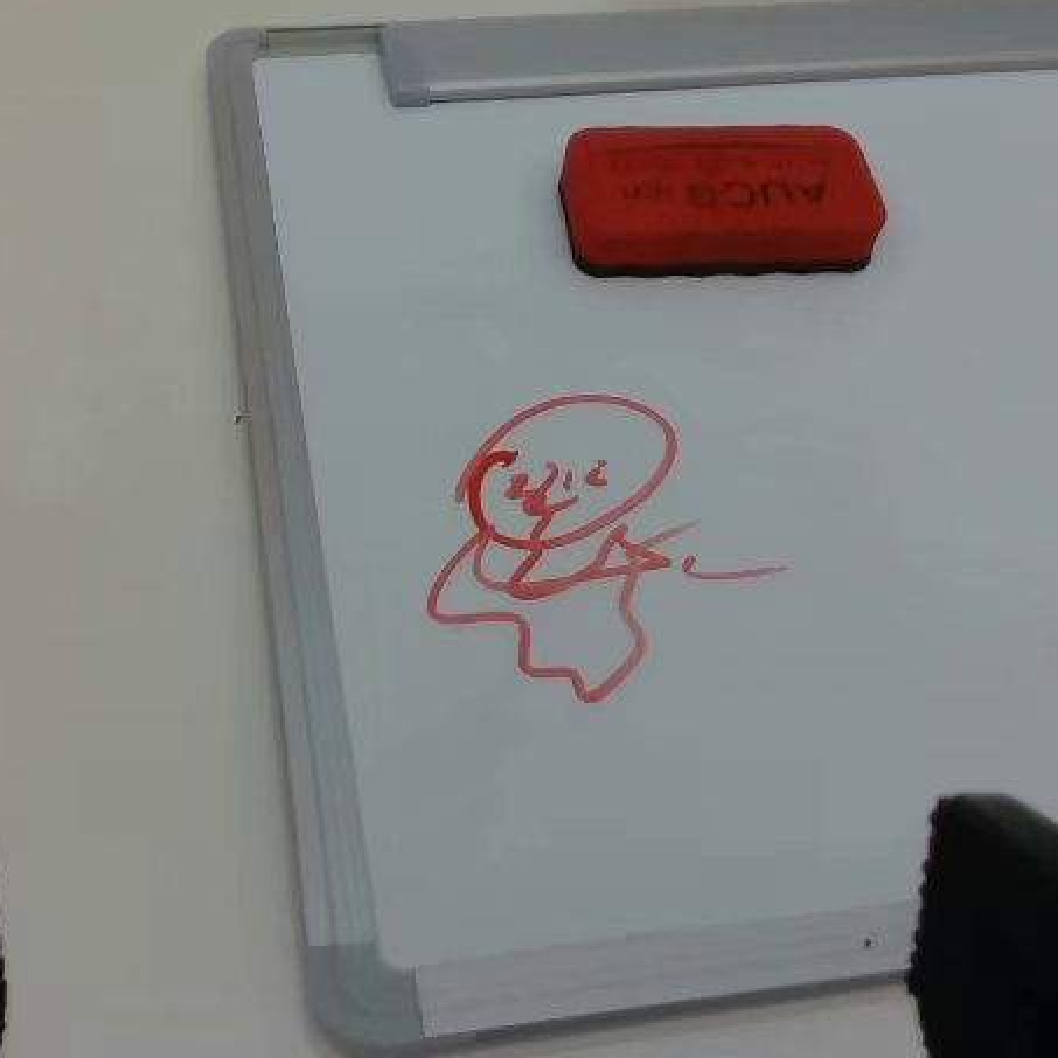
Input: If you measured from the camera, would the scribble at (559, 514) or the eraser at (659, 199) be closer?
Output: scribble
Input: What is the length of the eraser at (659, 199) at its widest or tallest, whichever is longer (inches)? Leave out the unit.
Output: 4.4
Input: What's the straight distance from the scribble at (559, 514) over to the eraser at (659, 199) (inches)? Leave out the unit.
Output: 5.3
